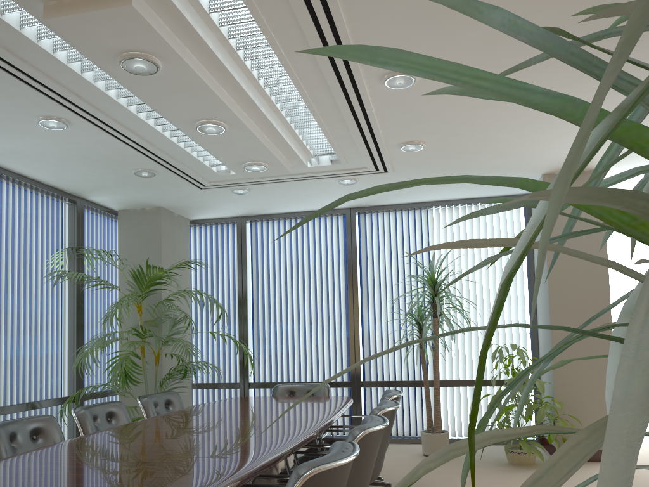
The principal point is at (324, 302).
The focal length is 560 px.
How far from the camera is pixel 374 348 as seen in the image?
285 inches

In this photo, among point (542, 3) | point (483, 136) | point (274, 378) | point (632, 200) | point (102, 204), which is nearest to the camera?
point (632, 200)

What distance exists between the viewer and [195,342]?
7.84 m

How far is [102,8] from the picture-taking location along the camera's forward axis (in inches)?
101

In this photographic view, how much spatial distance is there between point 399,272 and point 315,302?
1.18 metres

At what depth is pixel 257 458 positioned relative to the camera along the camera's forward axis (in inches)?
108

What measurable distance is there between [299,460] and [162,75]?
2821 mm

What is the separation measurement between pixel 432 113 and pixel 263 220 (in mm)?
3768

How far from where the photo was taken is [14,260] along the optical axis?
18.2 ft

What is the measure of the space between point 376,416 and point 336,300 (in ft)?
13.6

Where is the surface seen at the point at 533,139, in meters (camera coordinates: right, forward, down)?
(1.85, 4.96, -1.45)

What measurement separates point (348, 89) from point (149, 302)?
13.6 feet

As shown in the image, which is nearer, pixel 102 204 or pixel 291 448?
pixel 291 448

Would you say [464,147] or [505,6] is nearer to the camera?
[505,6]

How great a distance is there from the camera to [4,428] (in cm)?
346

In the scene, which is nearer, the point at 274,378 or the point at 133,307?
the point at 133,307

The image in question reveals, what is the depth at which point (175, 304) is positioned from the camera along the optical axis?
724 centimetres

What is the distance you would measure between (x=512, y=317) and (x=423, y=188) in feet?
6.48

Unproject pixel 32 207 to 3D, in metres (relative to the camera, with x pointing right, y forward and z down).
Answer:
(-3.09, 5.90, -1.01)

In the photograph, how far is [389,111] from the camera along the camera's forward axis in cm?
427

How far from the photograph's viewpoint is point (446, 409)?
701 cm

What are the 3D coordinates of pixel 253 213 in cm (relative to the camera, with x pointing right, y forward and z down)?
(-95, 749, -120)

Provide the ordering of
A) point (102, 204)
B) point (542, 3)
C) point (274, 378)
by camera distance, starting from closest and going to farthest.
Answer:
point (542, 3) → point (102, 204) → point (274, 378)
